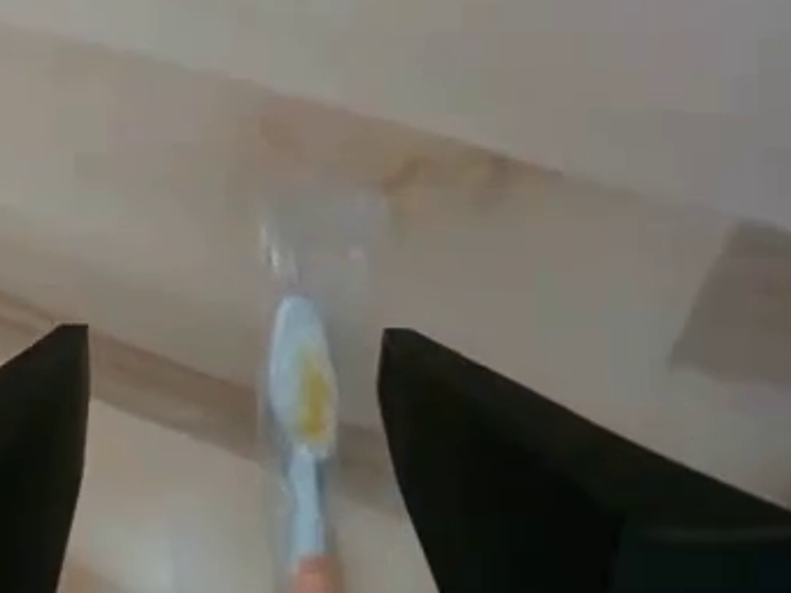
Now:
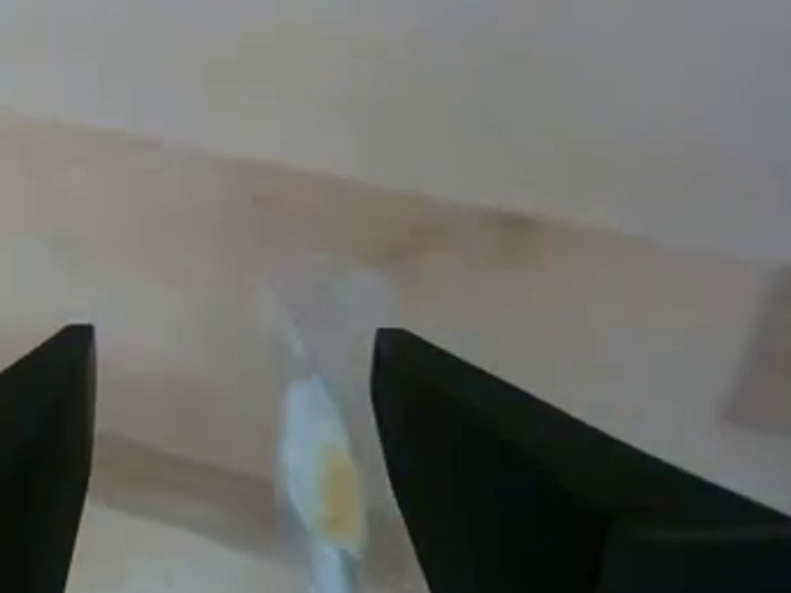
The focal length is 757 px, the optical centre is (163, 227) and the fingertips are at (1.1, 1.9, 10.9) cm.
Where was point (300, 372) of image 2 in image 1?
[290, 290]
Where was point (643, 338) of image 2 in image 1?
[606, 279]
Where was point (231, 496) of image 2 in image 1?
[215, 399]
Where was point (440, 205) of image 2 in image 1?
[432, 139]
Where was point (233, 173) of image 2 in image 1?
[241, 98]
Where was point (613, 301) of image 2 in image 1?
[582, 242]
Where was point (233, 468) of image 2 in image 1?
[218, 374]
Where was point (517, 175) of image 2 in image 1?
[507, 117]
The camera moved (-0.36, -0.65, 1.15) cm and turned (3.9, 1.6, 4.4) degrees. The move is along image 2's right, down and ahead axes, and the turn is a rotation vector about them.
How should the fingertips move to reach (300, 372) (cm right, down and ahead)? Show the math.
Same point in image 1: (290, 290)
Lens distortion: small
Without the rotation = (290, 290) rotated by (-3.9, -1.6, -4.4) degrees = (276, 333)
Parallax in y = 333 - 372 = -39 px
Pixels from centre = 333 - 227 = 106 px
Depth = (focal length × move down - pixels from centre × move ahead) / parallax = (757 × (-0.65) - 106 × 1.15) / (-39) = (-492.05 - 121.9) / (-39) = -613.95 / (-39) = 15.7 cm
Right of the camera = (x - centre x) × depth / focal length = (300 - 163) × 15.7 / 757 = 2.8 cm
Down from the camera = (y - centre y) × depth / focal length = (372 - 227) × 15.7 / 757 = 3.0 cm
Offset = (right, down, depth) - fingertips = (2.8, 3.0, 15.7) - (1.1, 1.9, 10.9) = (1.7, 1.1, 4.8) cm
Between the fingers? no
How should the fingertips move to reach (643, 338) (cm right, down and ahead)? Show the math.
Same point in image 1: (606, 279)
Lens distortion: small
Without the rotation = (606, 279) rotated by (-3.9, -1.6, -4.4) degrees = (585, 297)
Parallax in x = 585 - 643 = -58 px
Pixels from centre = 585 - 163 = 422 px
Depth = (focal length × move right - pixels from centre × move ahead) / parallax = (757 × (-0.36) - 422 × 1.15) / (-58) = (-272.52 - 485.3) / (-58) = -757.82 / (-58) = 13.1 cm
Right of the camera = (x - centre x) × depth / focal length = (643 - 163) × 13.1 / 757 = 8.3 cm
Down from the camera = (y - centre y) × depth / focal length = (338 - 227) × 13.1 / 757 = 1.9 cm
Offset = (right, down, depth) - fingertips = (8.3, 1.9, 13.1) - (1.1, 1.9, 10.9) = (7.2, 0.0, 2.2) cm
Between the fingers? no
